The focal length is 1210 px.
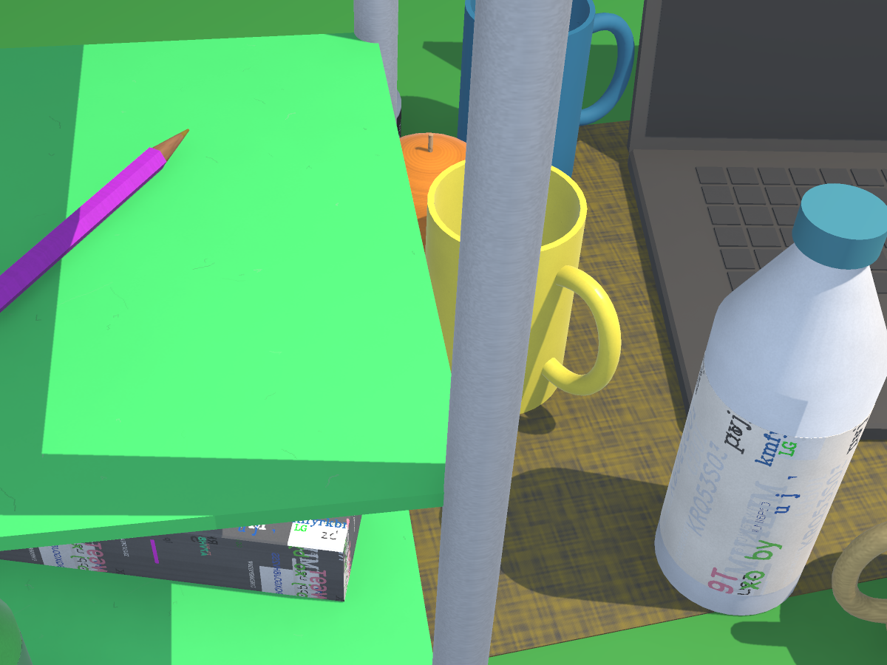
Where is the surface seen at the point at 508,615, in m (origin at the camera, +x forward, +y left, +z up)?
(0.514, -0.028, -0.121)

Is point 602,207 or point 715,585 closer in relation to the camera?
point 715,585

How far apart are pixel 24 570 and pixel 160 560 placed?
62 mm

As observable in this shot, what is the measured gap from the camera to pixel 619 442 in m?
0.586

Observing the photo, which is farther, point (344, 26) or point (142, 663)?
point (344, 26)

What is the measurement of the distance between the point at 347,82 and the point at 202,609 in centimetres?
22.6

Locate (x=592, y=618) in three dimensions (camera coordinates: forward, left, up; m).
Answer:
(0.515, -0.063, -0.122)

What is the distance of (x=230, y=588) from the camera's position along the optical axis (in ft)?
1.676

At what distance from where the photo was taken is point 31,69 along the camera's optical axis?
489 millimetres

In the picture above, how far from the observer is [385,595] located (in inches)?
20.15

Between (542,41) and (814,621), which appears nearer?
(542,41)

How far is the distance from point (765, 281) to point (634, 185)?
0.302 m

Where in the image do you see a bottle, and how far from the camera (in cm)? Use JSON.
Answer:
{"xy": [777, 410], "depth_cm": 43.1}

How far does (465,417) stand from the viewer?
1.022 ft

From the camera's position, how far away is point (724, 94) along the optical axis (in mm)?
723

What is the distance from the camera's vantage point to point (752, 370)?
1.409 ft

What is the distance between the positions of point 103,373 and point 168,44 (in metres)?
0.190

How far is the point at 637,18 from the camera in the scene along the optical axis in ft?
2.878
